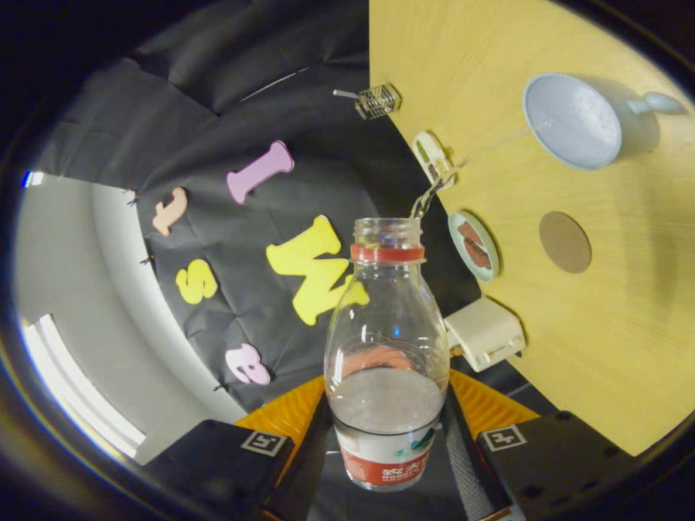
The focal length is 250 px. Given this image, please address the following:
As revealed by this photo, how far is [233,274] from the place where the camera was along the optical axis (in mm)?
968

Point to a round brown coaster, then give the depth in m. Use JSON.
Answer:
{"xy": [565, 242], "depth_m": 0.255}

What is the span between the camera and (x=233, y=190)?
35.44 inches

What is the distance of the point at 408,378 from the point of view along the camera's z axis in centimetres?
9.0

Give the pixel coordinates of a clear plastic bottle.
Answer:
(386, 348)

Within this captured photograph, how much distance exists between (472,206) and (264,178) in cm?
72.1

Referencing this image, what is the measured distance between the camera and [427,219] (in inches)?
29.57

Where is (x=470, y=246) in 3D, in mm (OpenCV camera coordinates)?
(293, -43, 557)

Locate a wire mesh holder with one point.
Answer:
[376,101]

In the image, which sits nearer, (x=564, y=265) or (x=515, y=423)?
(x=515, y=423)

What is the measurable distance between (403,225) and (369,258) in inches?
0.80

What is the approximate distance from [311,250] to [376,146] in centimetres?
46.0

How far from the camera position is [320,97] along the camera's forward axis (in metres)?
0.779

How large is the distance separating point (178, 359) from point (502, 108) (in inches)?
76.56

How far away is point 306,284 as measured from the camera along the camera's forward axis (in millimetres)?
889

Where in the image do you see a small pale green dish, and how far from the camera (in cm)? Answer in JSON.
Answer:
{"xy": [475, 246], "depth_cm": 53.5}

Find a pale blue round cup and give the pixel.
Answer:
[571,120]

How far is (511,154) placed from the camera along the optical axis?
288 mm

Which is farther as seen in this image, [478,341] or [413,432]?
[478,341]

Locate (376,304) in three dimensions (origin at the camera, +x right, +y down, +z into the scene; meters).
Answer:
(0.011, 0.020, 0.098)

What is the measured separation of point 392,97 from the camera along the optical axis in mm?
501

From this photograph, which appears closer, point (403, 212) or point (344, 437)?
point (344, 437)
